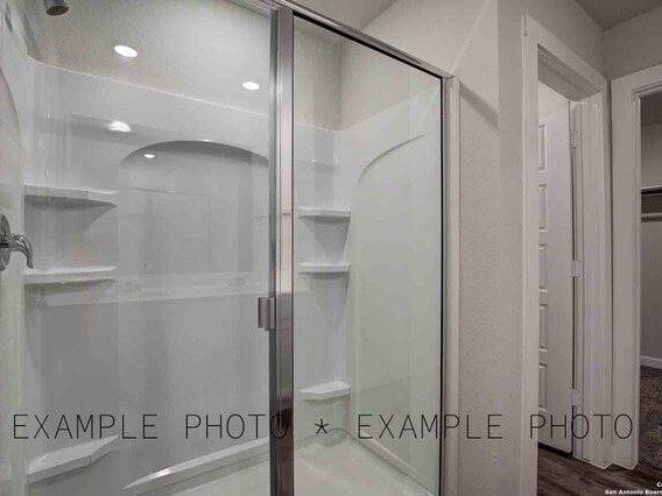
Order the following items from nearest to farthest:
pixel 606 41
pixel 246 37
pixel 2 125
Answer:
pixel 2 125
pixel 246 37
pixel 606 41

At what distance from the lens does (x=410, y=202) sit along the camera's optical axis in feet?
5.59

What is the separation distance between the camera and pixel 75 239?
4.56 ft

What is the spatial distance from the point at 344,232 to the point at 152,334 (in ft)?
3.16

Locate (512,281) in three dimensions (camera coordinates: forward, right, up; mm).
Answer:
(1491, 756, -138)

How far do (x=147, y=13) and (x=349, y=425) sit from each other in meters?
1.97

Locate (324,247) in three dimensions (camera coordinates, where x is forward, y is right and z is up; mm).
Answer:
(1599, -28, 3)

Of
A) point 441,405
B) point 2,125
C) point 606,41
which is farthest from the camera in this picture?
point 606,41

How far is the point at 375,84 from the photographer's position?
5.50 ft

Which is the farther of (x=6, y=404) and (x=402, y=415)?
(x=402, y=415)

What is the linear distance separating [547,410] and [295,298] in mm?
1863

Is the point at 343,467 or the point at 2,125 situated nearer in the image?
the point at 2,125

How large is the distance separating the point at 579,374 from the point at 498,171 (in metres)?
1.41

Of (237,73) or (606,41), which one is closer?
(237,73)

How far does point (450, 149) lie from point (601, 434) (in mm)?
1826

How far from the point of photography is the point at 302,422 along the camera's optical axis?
1.48 meters

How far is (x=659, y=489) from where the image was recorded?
5.91 feet

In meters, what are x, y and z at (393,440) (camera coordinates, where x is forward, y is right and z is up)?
(1.70, 0.30, -0.91)

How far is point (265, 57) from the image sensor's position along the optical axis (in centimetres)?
137

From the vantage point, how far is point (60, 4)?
1182 millimetres

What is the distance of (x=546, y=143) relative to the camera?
2215mm

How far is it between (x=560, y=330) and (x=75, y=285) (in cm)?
249

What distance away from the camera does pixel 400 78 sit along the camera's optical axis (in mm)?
1656
